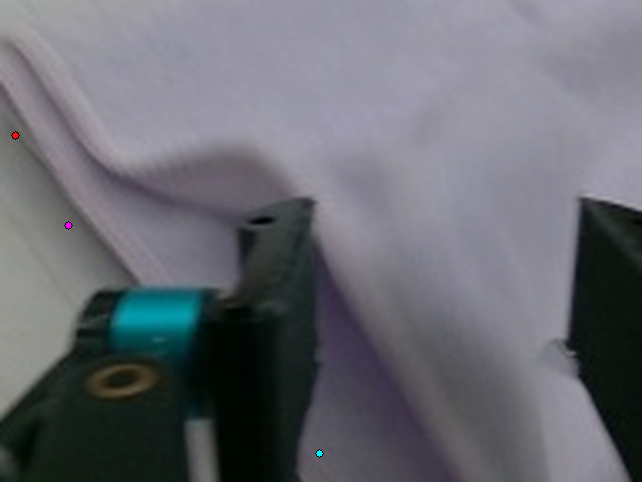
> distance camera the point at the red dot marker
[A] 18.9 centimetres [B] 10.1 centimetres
[A]
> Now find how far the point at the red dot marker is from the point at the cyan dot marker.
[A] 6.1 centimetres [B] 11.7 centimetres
[B]
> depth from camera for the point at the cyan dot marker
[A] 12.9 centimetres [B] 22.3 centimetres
[A]
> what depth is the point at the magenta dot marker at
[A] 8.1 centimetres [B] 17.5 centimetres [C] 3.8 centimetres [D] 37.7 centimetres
[B]
